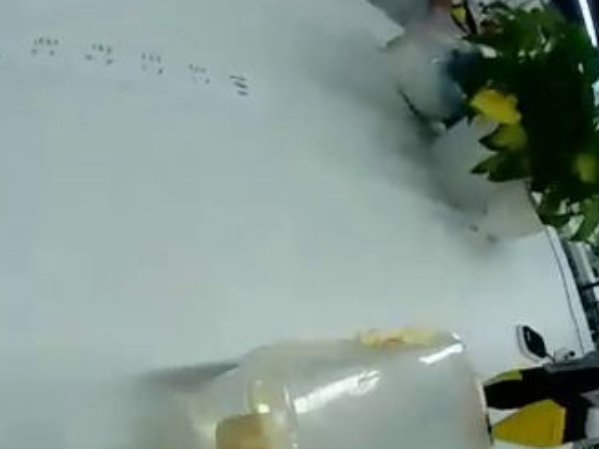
- I'm wondering how far the potted green plant at (548, 119) is from pixel (336, 115). Answer in a sentence.
- The direct distance between pixel (336, 115) and the potted green plant at (548, 119) works out to 0.260 metres.
- Which one is closer up, pixel (125, 274) or the potted green plant at (548, 119)? Answer in a sentence.
- Weighing pixel (125, 274) against the potted green plant at (548, 119) for camera distance, the nearer is pixel (125, 274).
- Camera-to-pixel (457, 95) range? Answer in a sentence.
- The distance from the camera to pixel (457, 95) is 0.581 metres.
- Which has the lower depth value, pixel (366, 223) or pixel (548, 192)? Answer in a sentence.
- Measured from the camera, the closer of pixel (366, 223) and pixel (548, 192) is pixel (366, 223).
- Depth estimate for pixel (11, 247), please. Answer in a sentence.
- From where the picture was taken, pixel (11, 247) is about 0.150 metres away.
- Could you tell me how far apart pixel (457, 95) and pixel (366, 223) really are? Answer in a sentence.
- Between pixel (457, 95) and pixel (366, 223), the distance is 0.370 metres.
